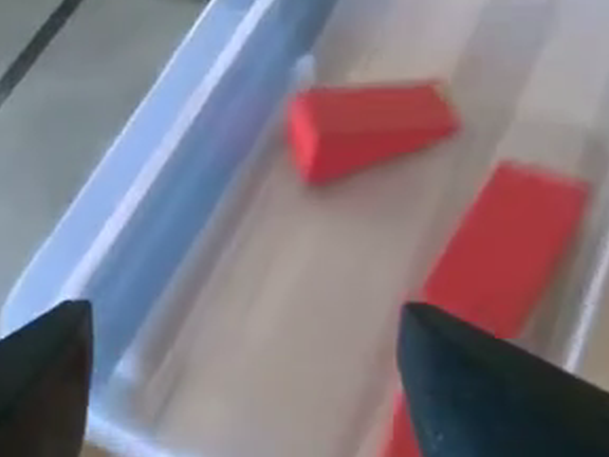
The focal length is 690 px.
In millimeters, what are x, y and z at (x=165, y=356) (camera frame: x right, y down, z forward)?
(-52, 48, 253)

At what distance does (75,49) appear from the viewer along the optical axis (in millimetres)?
1765

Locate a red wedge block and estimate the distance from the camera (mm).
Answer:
(371, 130), 268 mm

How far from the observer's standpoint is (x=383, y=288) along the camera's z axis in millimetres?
250

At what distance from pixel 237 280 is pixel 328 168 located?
5.6 centimetres

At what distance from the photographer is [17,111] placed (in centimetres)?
169.5

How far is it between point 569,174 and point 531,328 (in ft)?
0.203

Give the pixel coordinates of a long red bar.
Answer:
(481, 316)

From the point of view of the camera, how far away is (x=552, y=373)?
0.087 m

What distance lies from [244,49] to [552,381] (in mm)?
206

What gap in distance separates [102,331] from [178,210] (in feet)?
0.175

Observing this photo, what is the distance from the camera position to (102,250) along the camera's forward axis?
230 mm

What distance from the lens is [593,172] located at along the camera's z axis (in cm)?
25.7

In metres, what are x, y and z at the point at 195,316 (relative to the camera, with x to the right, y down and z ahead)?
(-0.042, 0.034, 0.261)

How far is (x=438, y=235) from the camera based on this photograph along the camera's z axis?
0.256m

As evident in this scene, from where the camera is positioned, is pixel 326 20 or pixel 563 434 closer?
pixel 563 434

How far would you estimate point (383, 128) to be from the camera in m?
0.269

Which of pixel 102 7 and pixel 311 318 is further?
pixel 102 7

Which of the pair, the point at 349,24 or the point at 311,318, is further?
the point at 349,24
